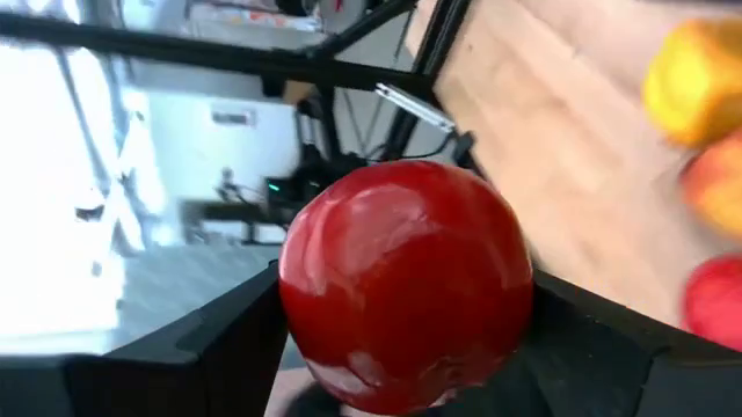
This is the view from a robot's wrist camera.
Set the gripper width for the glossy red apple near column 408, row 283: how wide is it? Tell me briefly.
Just about 56 millimeters.
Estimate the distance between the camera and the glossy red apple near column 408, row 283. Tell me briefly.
74 millimeters, roughly.
